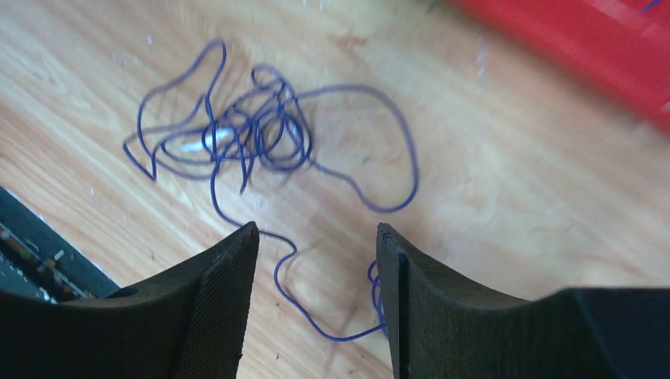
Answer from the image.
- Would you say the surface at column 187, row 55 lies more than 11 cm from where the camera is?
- Yes.
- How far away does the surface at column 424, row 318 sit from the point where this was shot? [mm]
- Roughly 73 mm from the viewpoint.
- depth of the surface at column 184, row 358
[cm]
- I'd estimate 7.3 cm.
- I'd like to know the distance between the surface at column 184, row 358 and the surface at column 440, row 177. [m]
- About 0.147 m apart.
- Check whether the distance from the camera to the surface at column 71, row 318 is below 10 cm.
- Yes.
